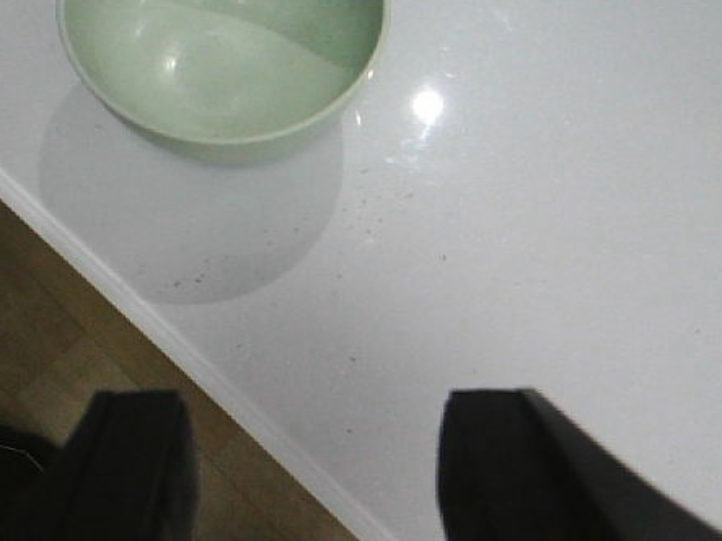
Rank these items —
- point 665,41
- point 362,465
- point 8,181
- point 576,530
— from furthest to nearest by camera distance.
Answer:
point 665,41
point 8,181
point 362,465
point 576,530

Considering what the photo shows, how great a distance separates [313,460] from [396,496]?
0.115 feet

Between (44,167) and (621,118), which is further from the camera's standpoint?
(621,118)

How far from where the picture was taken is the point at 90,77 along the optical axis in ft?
0.982

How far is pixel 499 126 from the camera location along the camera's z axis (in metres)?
0.385

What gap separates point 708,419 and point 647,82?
0.163m

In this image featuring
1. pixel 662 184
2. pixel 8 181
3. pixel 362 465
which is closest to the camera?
pixel 362 465

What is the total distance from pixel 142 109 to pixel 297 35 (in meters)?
0.082

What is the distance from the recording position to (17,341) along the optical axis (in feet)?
3.610

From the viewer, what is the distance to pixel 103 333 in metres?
1.118

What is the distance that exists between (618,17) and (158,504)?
39.3 cm

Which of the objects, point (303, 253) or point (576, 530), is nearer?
point (576, 530)

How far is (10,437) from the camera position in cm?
103.7

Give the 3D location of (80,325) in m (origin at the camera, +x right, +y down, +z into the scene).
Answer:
(-0.397, 0.078, 1.118)

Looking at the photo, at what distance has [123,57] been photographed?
1.127 ft

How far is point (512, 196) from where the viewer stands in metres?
0.373

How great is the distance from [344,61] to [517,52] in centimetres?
9.9

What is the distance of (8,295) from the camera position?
1120 mm

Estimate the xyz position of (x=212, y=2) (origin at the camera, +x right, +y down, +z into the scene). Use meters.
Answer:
(-0.069, -0.126, 0.368)

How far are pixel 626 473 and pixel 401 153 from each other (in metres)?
0.293

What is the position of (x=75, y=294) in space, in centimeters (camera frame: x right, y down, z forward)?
(-41.0, 3.4, 113.2)

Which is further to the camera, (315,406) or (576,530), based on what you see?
(315,406)

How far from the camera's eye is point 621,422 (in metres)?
0.343
